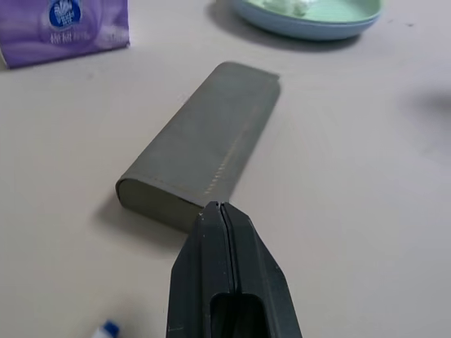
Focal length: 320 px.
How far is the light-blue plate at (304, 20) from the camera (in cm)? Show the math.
True size ≈ 15.1 cm
Edges: (246, 20), (376, 20)
Apparent size = 376 − 246 = 130 px
Distance from the camera = focal length × true size / apparent size = 320 × 15.1 / 130 = 37.2 cm
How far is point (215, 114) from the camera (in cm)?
22.3
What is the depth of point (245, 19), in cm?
40.3
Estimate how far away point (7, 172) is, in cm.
21.0
